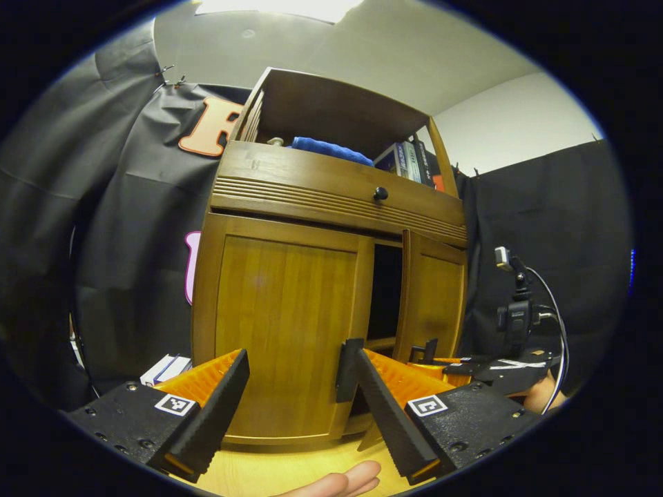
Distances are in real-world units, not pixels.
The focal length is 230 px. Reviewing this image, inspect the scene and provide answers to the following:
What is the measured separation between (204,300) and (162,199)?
491 mm

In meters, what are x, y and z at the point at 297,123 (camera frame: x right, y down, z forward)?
(-0.112, -0.533, 0.699)

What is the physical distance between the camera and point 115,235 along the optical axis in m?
0.372

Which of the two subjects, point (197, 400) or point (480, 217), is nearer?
point (197, 400)

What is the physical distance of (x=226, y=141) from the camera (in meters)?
0.670

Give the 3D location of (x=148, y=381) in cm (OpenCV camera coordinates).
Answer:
(-30.0, 26.1, 20.7)

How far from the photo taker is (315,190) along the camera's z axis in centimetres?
34.7

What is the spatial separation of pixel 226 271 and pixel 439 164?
2.097ft

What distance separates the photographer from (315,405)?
0.896 feet

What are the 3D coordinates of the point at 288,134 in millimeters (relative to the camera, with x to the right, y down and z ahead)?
(-156, -515, 753)

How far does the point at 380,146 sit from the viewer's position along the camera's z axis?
80.1 cm

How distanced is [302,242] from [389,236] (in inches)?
6.54

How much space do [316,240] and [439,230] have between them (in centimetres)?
28.0

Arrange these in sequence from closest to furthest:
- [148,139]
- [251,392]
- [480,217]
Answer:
[251,392]
[148,139]
[480,217]

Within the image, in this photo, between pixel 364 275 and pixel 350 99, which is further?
pixel 350 99

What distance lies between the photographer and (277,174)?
0.330m

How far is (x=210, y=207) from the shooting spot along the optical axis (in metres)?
0.277

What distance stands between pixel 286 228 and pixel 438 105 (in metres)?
2.312

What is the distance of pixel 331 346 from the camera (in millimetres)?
302

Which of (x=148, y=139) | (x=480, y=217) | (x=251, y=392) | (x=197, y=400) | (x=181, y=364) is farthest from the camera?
(x=480, y=217)

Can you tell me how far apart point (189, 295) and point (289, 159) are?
562 millimetres

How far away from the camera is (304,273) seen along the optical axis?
0.309 metres

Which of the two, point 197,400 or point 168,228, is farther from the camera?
point 168,228
